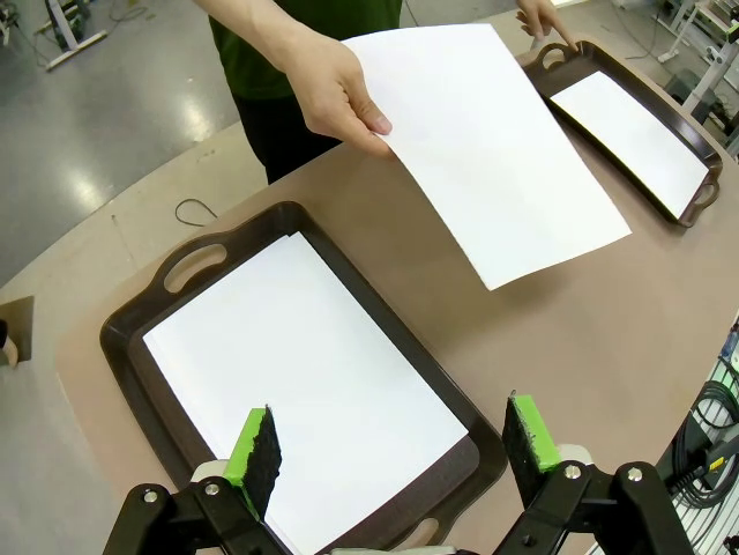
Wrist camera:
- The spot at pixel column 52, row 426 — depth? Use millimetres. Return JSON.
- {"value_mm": 1138}
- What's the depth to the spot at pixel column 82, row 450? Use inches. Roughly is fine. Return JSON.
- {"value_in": 44}
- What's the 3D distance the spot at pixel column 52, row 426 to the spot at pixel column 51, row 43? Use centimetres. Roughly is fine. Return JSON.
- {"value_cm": 265}
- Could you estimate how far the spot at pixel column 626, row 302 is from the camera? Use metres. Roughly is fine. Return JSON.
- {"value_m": 0.48}
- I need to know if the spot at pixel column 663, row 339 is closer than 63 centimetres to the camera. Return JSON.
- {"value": true}
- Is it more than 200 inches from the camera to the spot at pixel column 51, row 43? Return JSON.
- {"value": false}
